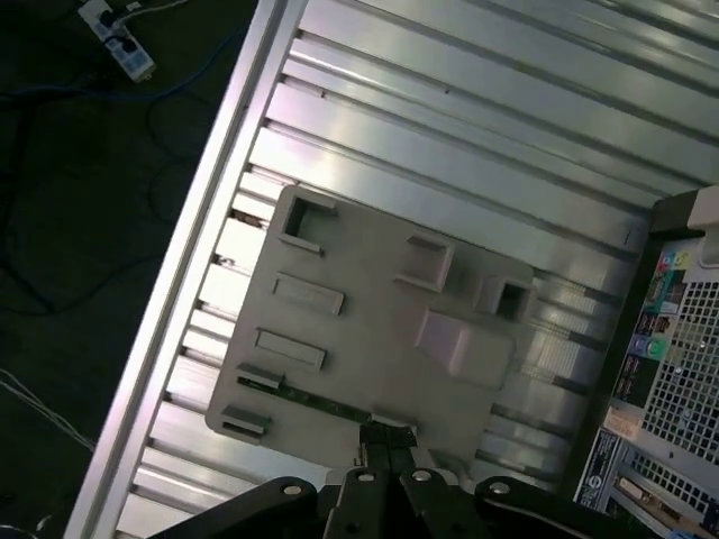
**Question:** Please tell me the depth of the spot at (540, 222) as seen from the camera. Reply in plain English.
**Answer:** The spot at (540, 222) lies at roughly 372mm from the camera.

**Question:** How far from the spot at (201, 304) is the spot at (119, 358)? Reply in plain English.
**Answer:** The 3D distance between the spot at (119, 358) and the spot at (201, 304) comes to 964mm.

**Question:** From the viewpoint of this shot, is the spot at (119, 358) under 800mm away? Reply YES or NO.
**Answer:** NO

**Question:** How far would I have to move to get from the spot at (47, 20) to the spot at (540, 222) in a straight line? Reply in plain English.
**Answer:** The Euclidean distance from the spot at (47, 20) to the spot at (540, 222) measures 1363mm.

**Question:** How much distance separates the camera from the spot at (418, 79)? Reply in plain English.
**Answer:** Relative to the camera, the spot at (418, 79) sits at a depth of 369mm.

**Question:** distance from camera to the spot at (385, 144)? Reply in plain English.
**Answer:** The camera is separated from the spot at (385, 144) by 366mm.

